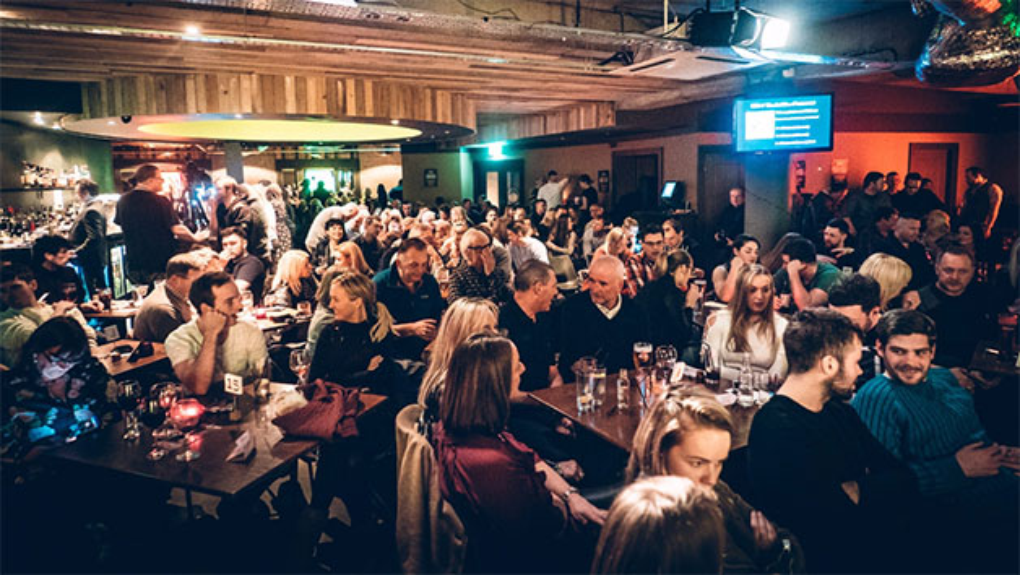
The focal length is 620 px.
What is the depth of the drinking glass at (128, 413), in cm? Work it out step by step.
Opposite edges: (129, 380), (129, 440)
Actual span ≈ 28.1 cm
Apparent span = 440 − 380 = 60 px
Distance = focal length × actual span ÷ apparent span = 620 × 28.1 ÷ 60 = 290.4 cm
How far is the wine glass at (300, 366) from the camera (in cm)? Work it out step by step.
Opposite edges: (293, 350), (305, 383)
Actual span ≈ 19.3 cm
Apparent span = √((305 − 293)² + (383 − 350)²) = 35 px
Distance = focal length × actual span ÷ apparent span = 620 × 19.3 ÷ 35 = 341.9 cm
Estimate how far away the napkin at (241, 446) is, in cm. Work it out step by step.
Opposite edges: (249, 430), (233, 462)
Actual span ≈ 14.4 cm
Apparent span = √((249 − 233)² + (462 − 430)²) = 36 px
Distance = focal length × actual span ÷ apparent span = 620 × 14.4 ÷ 36 = 248.0 cm
